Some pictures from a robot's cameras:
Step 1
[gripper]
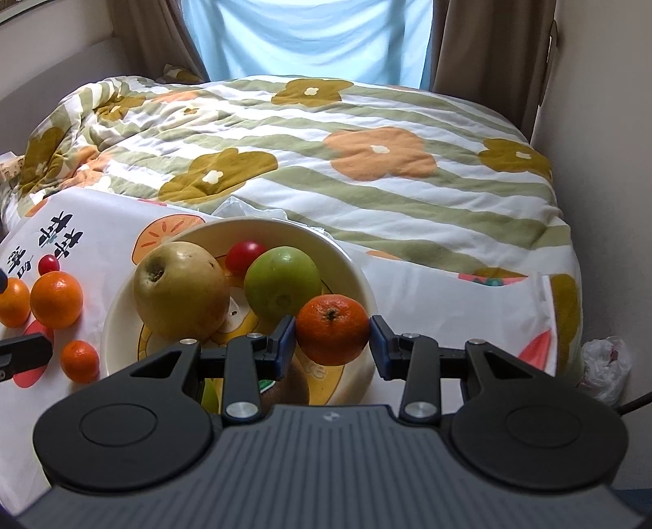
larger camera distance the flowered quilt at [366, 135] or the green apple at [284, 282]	the flowered quilt
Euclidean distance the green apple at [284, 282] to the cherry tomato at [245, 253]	61 mm
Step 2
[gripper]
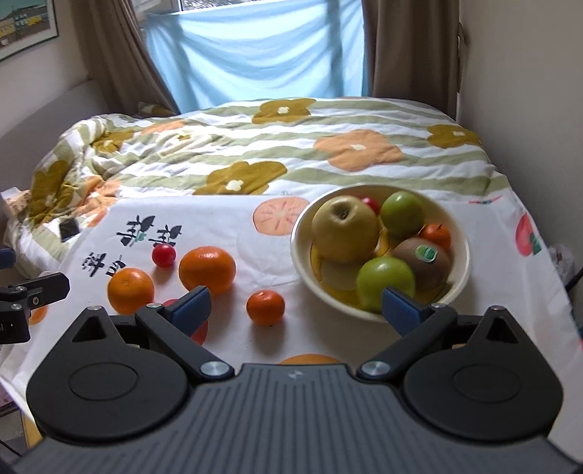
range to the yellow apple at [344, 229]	260 mm
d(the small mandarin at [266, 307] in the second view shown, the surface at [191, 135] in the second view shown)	1019 mm
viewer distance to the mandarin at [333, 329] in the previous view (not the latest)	125 mm
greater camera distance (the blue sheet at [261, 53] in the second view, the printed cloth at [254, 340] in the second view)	the blue sheet
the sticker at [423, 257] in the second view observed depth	241 mm
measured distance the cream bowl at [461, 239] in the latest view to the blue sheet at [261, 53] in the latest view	1504 mm
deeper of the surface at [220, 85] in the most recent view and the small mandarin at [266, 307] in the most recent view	the surface at [220, 85] in the most recent view
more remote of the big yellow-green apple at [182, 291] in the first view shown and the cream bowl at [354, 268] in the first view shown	the cream bowl
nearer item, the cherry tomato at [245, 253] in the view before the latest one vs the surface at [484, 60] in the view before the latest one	the cherry tomato at [245, 253] in the view before the latest one
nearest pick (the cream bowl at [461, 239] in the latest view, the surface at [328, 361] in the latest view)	the surface at [328, 361] in the latest view
